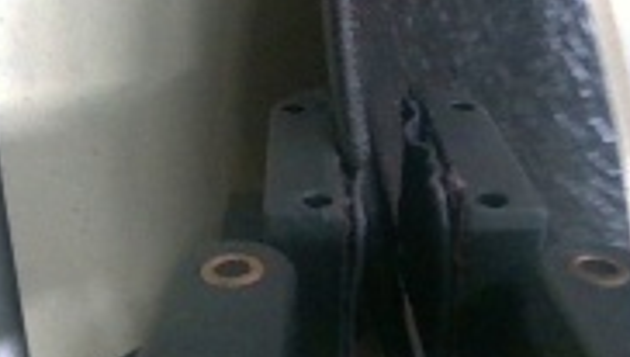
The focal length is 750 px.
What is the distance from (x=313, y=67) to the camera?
6.25 inches

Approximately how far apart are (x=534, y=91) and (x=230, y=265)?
122 millimetres

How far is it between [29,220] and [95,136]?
0.02 m

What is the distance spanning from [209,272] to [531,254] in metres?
0.03

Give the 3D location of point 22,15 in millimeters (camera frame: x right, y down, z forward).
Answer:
(-41, -23, 104)

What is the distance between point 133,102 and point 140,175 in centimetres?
1.2

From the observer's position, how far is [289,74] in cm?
15.1

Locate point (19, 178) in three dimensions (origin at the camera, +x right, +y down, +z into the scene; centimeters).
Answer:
(-4.0, 0.0, 10.1)

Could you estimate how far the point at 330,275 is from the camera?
0.265ft

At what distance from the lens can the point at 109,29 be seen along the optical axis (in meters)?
0.12

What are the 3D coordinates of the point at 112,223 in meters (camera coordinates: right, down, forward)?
(-0.030, 0.007, 0.112)

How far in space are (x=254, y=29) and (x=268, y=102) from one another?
0.57 inches

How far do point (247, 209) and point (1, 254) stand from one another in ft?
0.11

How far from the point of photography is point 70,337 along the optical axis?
10.4 cm

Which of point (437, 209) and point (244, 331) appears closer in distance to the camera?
point (244, 331)

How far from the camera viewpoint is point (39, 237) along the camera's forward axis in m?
0.10

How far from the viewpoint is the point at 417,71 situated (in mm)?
146

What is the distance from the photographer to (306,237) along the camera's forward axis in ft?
0.26

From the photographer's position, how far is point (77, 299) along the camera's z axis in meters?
0.11
